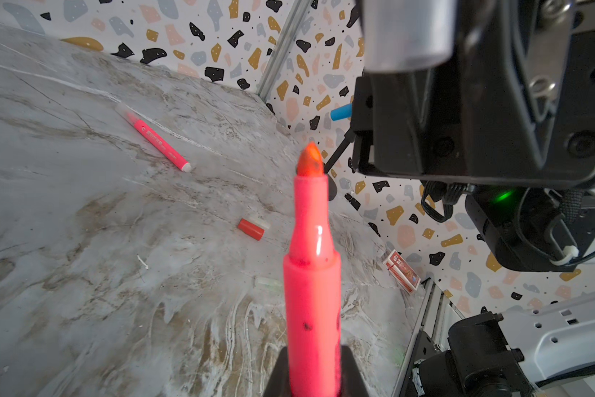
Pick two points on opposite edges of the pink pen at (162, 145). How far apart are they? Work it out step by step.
Real size ≈ 14.8 cm
Edges: (118, 104), (189, 171)
Size in pixels = √((189 − 118)² + (171 − 104)²) = 98 px
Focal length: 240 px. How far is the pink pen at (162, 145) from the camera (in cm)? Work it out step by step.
Distance = focal length × real size ÷ size in pixels = 240 × 14.8 ÷ 98 = 36.2 cm
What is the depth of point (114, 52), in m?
0.473
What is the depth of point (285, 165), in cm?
57.2
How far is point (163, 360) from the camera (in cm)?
21.6
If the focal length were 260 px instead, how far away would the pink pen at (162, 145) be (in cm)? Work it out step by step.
Distance = focal length × real size ÷ size in pixels = 260 × 14.8 ÷ 98 = 39.3 cm
